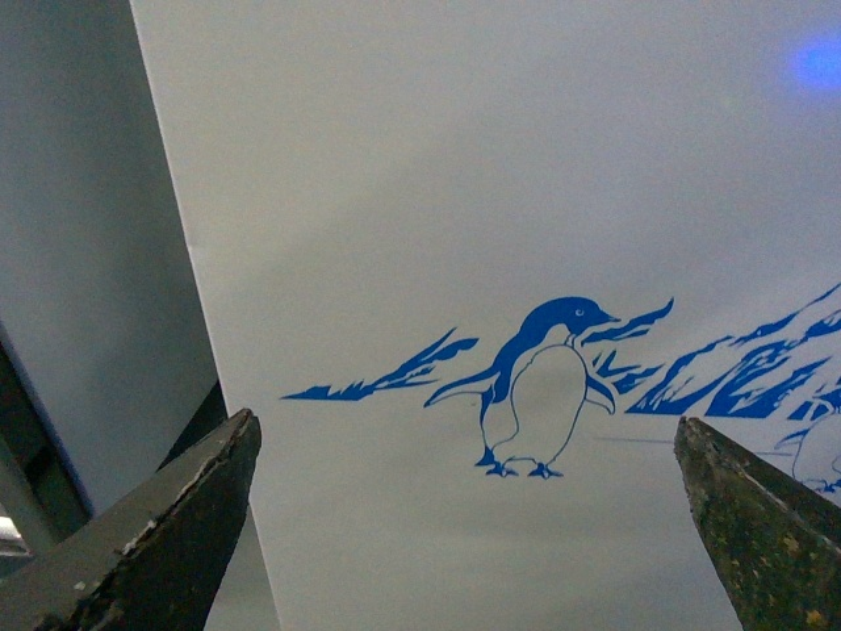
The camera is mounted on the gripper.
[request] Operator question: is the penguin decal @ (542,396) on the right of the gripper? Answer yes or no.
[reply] Yes
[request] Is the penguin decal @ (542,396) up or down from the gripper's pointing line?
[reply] Move down.
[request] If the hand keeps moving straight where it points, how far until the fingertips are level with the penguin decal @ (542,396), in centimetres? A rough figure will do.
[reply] Close to 15 cm.
